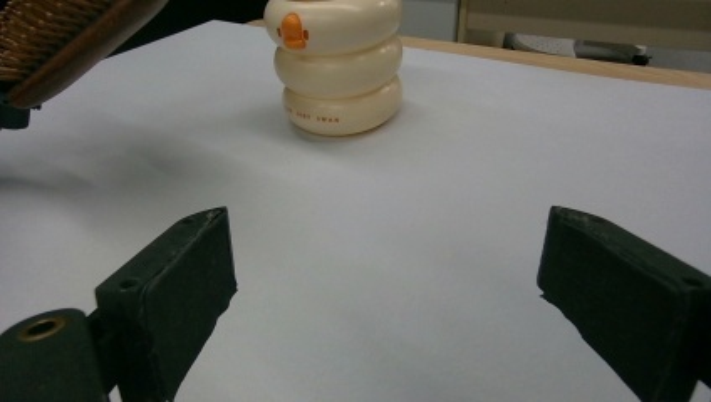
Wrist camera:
> Depth order question: does the point at <565, 185> come after the point at <190, 381> going away from the camera? True or false?
true
> How far away does the hairbrush at <59, 39> sit from the point where this was shot? Round it. Spell it out.
eight inches
> Give me the depth of the point at <607, 97>. Round it. Spell it out.
twelve inches
> So how far away from us is the pot at <337, 67> in this picture? Round it. Spell it out.
ten inches
> Please report the distance between the lens and the point at <294, 354>. Round it. Spell it out.
six inches
> Is the point at <119, 22> more remote from the camera than the point at <133, 226>? True or false?
false
> From the camera, how far is the point at <597, 156>? Round it. Spell it out.
ten inches
> distance from the point at <607, 97> to the hairbrush at <59, 39>? Round it. Spell it out.
fifteen inches
